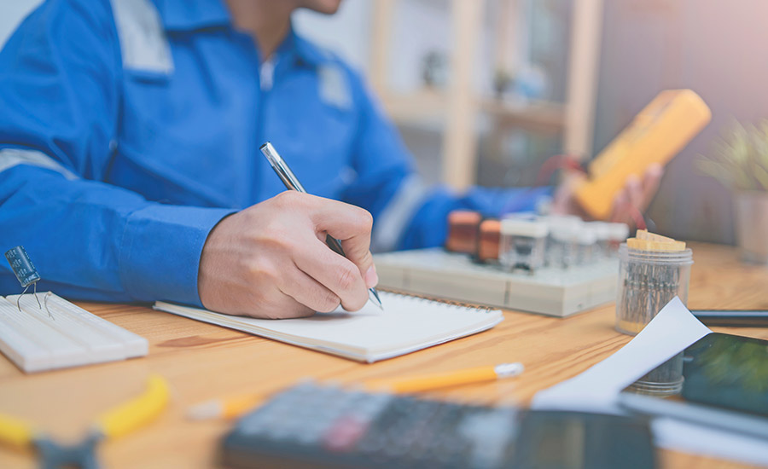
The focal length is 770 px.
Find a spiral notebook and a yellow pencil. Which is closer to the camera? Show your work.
Spiral notebook: at (362, 327), depth ≈ 45.4 cm
Yellow pencil: at (379, 384), depth ≈ 37.1 cm
Depths: 37.1 < 45.4
Closer: yellow pencil
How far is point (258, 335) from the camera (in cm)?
45.0
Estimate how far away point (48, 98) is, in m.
0.62
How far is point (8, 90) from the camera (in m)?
0.60
